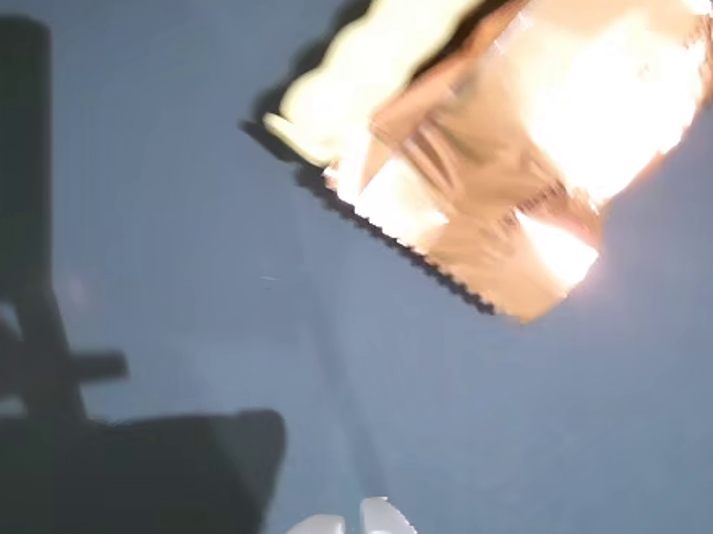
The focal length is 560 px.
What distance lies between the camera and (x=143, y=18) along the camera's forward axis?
5.29 inches

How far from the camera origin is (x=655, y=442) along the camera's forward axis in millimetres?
152

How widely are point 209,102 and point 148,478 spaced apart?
0.306ft

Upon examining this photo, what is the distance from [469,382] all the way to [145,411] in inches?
3.20

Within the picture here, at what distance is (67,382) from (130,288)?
1.10 inches

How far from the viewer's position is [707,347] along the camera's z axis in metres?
0.156

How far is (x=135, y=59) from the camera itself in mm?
134

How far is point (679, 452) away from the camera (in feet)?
0.503

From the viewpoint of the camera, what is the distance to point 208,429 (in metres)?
0.132

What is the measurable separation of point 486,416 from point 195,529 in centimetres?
7.8

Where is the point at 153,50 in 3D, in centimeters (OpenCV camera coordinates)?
(-4.8, -5.1, 13.4)

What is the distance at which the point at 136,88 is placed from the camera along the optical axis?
5.25 inches

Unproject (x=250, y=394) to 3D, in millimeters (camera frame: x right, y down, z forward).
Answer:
(-26, 31, 135)

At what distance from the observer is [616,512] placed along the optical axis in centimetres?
14.9

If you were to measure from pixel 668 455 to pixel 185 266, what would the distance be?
5.14 inches

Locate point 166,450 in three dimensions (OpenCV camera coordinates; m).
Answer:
(-0.047, 0.045, 0.130)

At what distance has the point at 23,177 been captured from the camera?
128 mm
